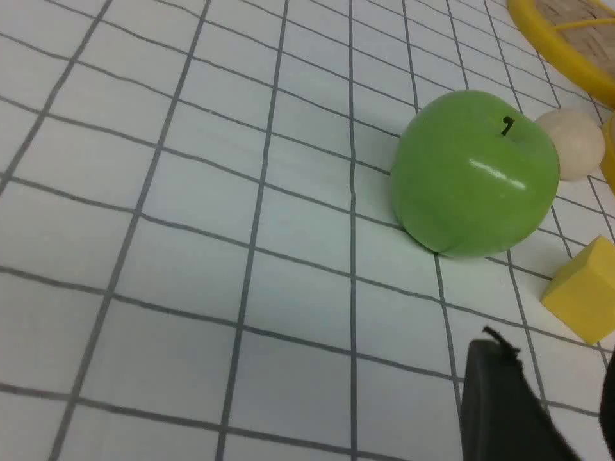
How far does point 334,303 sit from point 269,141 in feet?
0.32

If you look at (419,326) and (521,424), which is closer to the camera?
(521,424)

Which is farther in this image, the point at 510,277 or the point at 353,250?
the point at 510,277

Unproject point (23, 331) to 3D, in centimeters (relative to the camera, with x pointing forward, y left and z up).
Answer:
(19.0, 9.1, -3.3)

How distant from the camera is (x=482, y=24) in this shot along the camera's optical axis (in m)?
0.52

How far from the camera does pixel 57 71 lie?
270 mm

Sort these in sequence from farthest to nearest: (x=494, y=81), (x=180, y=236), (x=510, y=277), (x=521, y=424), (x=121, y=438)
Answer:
(x=494, y=81) > (x=510, y=277) > (x=180, y=236) > (x=121, y=438) > (x=521, y=424)

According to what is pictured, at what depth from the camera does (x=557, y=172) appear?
26.6cm

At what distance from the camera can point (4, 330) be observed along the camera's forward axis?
188mm

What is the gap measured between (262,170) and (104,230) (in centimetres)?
8.4

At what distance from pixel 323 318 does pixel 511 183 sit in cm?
10.1

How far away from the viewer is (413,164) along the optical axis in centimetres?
26.5

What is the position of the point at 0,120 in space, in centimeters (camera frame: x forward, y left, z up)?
(24.0, 12.3, 4.4)

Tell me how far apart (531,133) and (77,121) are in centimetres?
20.3

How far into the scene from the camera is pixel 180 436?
0.19 metres

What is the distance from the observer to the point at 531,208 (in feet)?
0.84

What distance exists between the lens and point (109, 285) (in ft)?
0.69

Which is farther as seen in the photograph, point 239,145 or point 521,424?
point 239,145

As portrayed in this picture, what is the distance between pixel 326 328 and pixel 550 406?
0.11 m

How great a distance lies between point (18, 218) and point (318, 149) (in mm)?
150

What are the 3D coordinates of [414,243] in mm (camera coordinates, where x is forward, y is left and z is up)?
(290, -54, -7)

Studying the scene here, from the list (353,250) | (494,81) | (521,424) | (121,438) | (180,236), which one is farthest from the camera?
(494,81)

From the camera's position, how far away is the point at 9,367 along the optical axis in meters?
0.18
